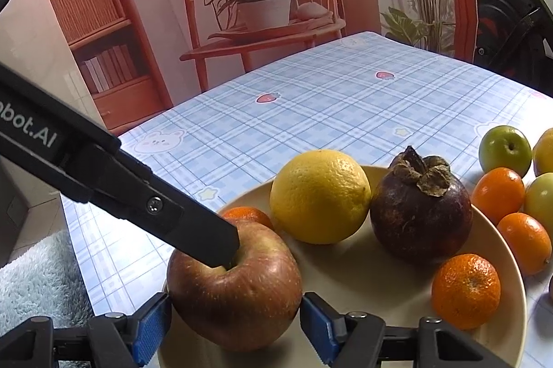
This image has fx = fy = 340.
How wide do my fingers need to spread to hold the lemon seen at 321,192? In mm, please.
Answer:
57 mm
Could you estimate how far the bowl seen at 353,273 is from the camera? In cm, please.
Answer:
18.5 cm
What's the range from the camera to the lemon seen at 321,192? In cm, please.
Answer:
17.3 cm
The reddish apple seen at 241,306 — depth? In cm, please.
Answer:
11.4 cm
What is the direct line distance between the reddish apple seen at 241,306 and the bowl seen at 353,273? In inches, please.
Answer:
3.8 in
